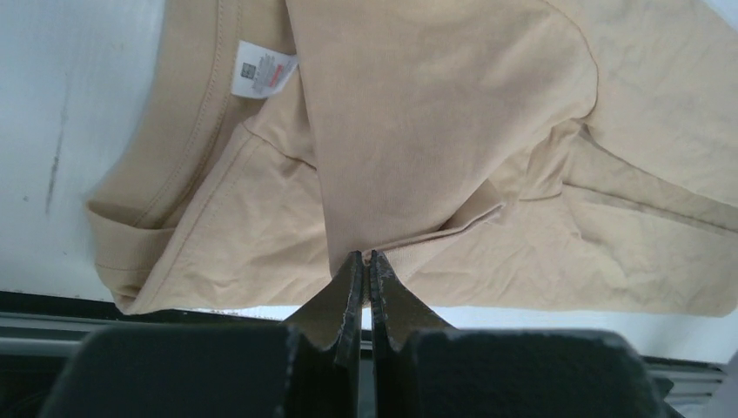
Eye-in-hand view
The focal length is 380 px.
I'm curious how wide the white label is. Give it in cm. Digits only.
2.4
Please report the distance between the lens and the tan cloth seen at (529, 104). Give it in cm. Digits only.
21.2
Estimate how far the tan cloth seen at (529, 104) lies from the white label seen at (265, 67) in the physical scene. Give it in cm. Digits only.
14.4
